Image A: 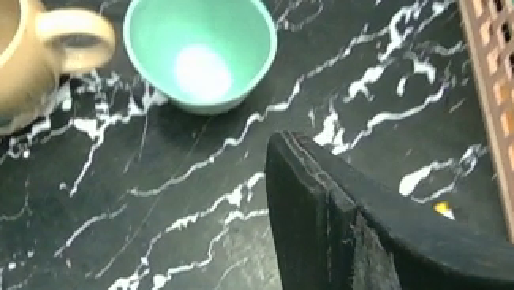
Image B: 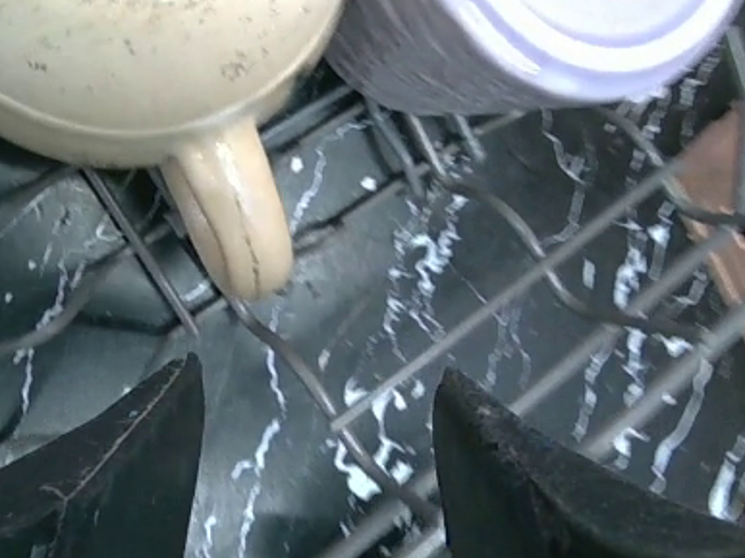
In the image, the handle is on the left.
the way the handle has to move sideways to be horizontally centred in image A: right.
